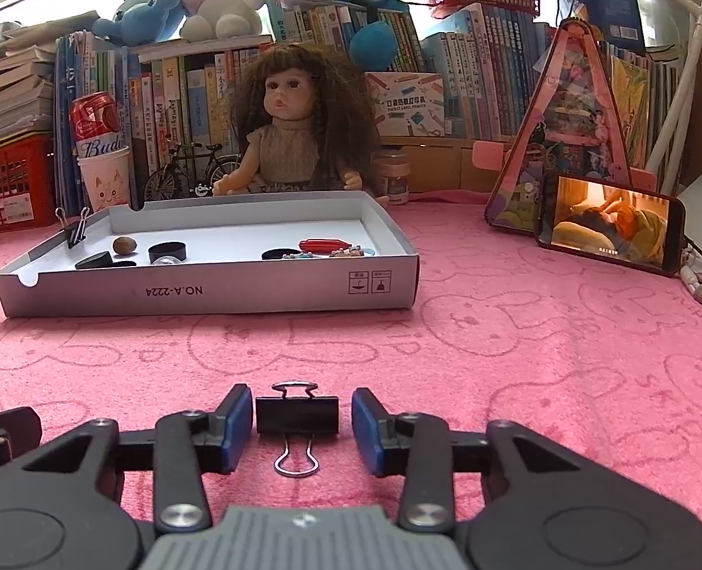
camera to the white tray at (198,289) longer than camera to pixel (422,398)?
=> Yes.
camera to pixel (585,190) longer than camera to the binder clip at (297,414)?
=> Yes.
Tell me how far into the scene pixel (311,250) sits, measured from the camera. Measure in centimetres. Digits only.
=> 36.9
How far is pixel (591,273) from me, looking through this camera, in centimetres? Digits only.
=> 34.3
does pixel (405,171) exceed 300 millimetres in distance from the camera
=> Yes.
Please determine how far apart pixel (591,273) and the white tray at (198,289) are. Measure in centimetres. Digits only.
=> 33.1
